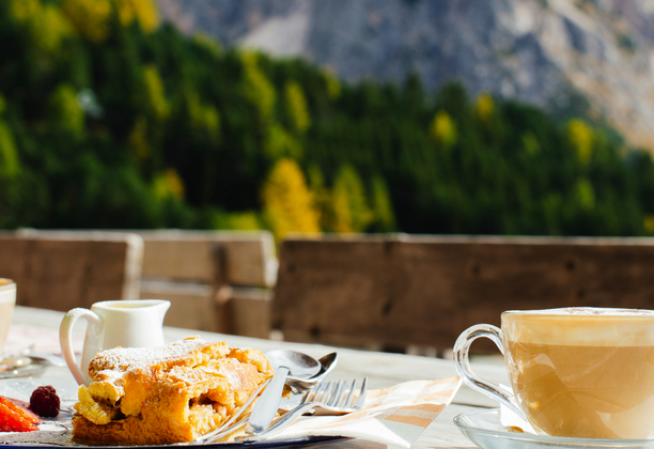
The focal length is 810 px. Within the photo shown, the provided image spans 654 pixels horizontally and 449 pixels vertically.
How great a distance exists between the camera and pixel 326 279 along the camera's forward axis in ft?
5.61

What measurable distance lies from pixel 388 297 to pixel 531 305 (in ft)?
0.98

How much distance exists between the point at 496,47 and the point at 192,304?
60.3 metres

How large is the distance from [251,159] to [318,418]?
1519 inches

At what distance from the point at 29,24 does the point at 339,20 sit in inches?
1235

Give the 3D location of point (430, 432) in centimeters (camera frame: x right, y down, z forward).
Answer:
(8, 16, 64)

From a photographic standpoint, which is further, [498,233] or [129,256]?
[498,233]

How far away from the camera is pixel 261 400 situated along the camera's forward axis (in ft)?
1.85

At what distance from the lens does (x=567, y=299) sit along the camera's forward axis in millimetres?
1417

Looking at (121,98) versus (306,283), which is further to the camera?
(121,98)

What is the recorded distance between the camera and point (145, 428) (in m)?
0.55

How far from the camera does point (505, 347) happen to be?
0.60m

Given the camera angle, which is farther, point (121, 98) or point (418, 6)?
point (418, 6)

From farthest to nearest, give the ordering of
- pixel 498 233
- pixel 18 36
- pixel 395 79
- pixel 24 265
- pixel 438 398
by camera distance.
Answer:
pixel 395 79, pixel 498 233, pixel 18 36, pixel 24 265, pixel 438 398

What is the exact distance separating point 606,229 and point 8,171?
31477mm

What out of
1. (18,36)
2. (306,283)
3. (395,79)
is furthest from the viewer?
(395,79)

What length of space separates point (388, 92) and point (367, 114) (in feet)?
11.9

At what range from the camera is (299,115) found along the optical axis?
45.1m

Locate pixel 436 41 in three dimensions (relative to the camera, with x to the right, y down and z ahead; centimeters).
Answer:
(857, -1434, 6226)

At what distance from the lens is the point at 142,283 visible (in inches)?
108

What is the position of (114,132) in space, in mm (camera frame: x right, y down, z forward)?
(-9963, -4353, 37985)

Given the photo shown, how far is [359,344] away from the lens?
169 centimetres

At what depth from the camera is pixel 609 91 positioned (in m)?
62.6
